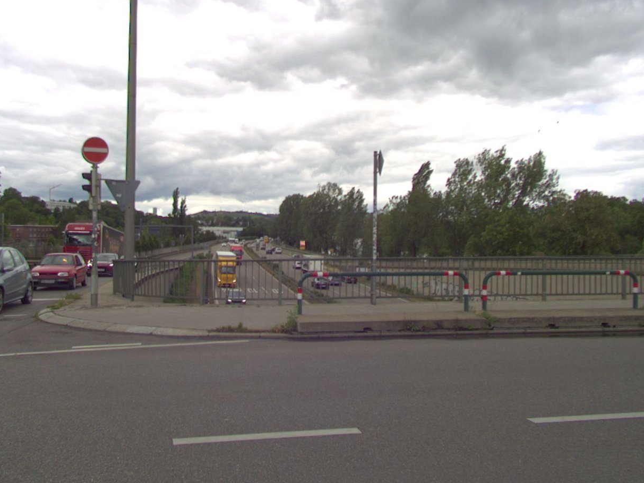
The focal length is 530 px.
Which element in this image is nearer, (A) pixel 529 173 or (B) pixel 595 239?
(B) pixel 595 239

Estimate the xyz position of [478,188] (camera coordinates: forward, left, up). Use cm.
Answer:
(7786, -2164, 739)

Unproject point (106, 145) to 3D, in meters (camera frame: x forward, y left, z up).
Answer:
(11.73, 5.00, 2.16)

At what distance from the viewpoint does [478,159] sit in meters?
82.5

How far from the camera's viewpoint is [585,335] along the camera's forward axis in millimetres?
9744

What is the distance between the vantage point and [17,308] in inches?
523

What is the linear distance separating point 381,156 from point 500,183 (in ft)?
225

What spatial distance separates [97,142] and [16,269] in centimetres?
394

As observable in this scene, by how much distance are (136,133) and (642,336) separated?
13227 mm

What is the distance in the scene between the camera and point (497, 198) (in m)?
80.0

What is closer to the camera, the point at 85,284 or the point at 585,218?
the point at 85,284

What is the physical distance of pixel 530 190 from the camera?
274ft

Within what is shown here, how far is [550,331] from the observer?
31.3ft

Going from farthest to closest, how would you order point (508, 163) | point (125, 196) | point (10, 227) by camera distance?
point (508, 163) > point (10, 227) > point (125, 196)

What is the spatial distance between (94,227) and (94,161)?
31.5 metres

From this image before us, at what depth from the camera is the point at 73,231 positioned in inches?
1565

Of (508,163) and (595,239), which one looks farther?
(508,163)

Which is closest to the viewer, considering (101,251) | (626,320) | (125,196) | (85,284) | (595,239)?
(626,320)

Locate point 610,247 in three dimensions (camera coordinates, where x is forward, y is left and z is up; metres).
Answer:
(57.17, -28.43, -0.47)

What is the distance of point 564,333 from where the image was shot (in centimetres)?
952

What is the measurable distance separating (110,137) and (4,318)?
4526 mm

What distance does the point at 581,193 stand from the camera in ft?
189

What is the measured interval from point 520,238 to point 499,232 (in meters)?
2.40
